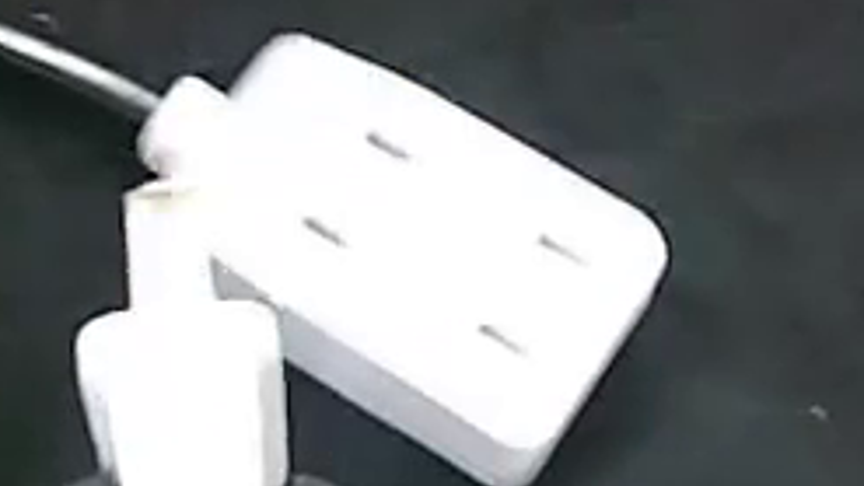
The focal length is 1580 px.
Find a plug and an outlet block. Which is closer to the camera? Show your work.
Plug: at (173, 403), depth ≈ 12.6 cm
Outlet block: at (428, 253), depth ≈ 16.1 cm
Depths: 12.6 < 16.1
Answer: plug
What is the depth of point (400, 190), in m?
0.16
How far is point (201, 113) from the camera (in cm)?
17.5
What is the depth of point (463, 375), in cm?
15.8
